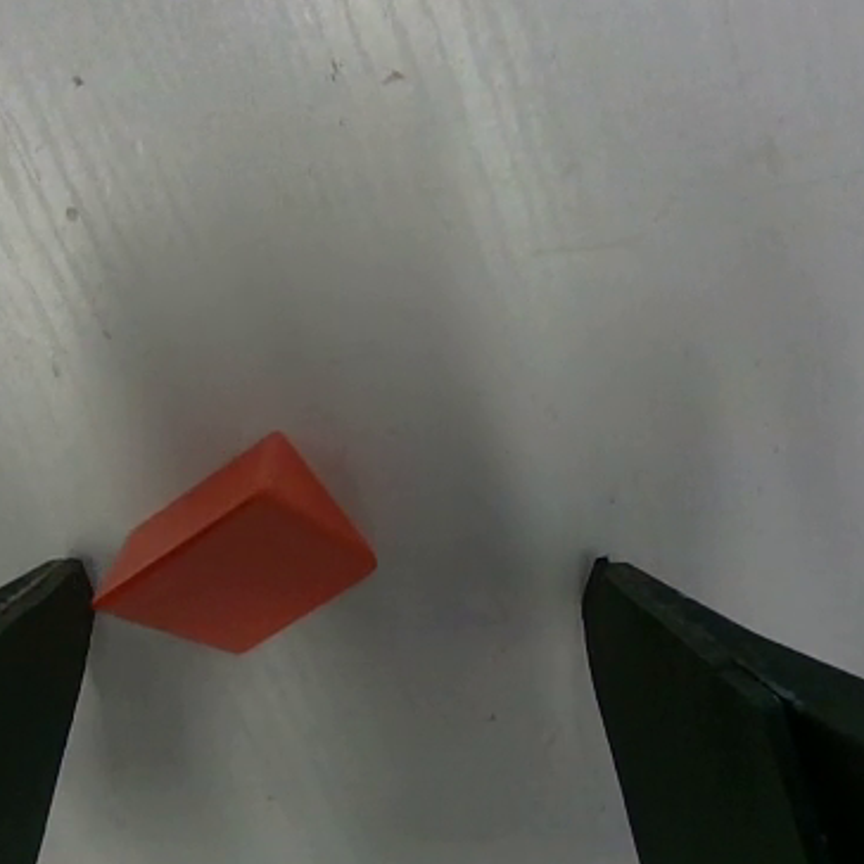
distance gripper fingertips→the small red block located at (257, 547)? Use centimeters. 2.0 cm
